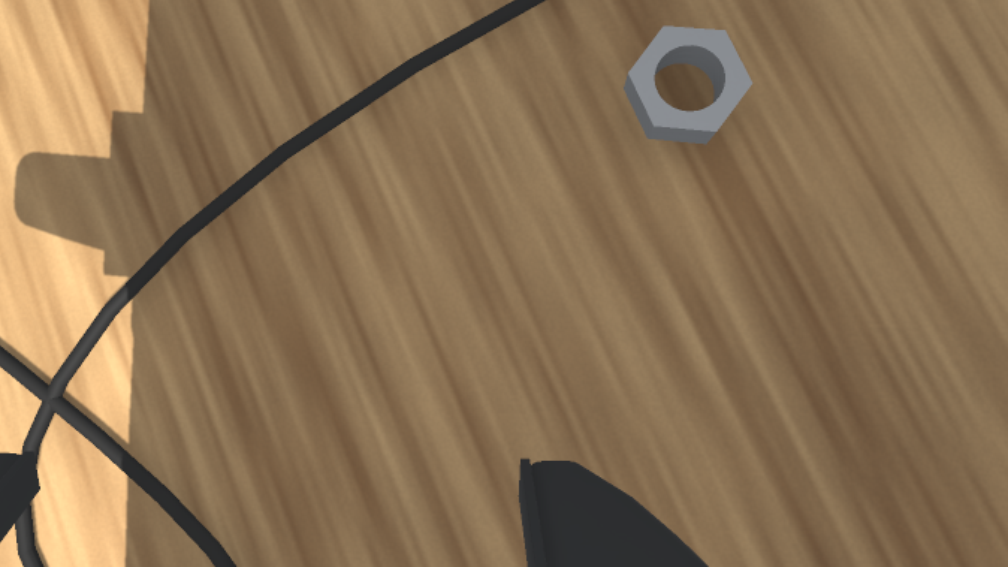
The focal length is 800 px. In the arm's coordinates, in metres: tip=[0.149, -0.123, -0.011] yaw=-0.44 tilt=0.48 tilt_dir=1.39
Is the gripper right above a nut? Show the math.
Nut: pixel (697, 54)
Going straight down, the gripper lands at: (363, 428)
Gap right in the image: about 0.064 m
Gap up in the image: about 0.071 m
Image right, in the arm's axes = (cos(yaw), sin(yaw)) = (cos(-0.44), sin(-0.44)) = (0.905, -0.426)
Image up, in the arm's axes = (-sin(yaw), cos(yaw)) = (0.426, 0.905)
Move = gap right * image right + gap up * image up = 0.064 * (0.905, -0.426) + 0.071 * (0.426, 0.905) = (0.088, 0.037) m
Target = tip + move = (0.149, -0.123) + (0.088, 0.037) = (0.237, -0.086) m
Distance to move = sqrt(0.088^2 + 0.037^2) = 0.095 m
Lined up (within 0.02 m)? 0.095 >= 0.02, so no
